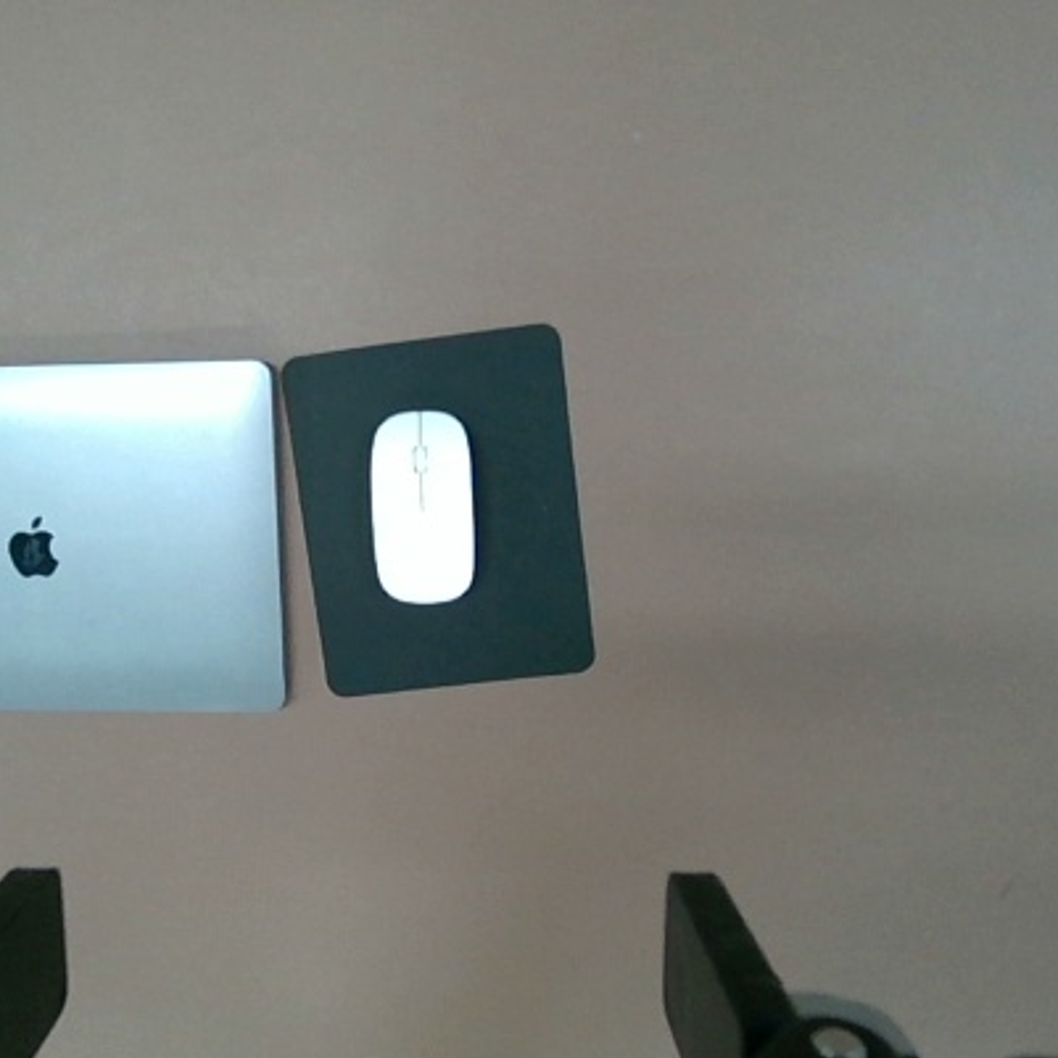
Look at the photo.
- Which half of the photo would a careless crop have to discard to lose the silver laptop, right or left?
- Left.
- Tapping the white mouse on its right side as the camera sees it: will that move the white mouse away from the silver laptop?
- No.
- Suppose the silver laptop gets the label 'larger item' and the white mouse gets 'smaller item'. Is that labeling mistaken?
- No.
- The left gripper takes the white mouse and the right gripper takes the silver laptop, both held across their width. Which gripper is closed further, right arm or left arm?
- Left arm.
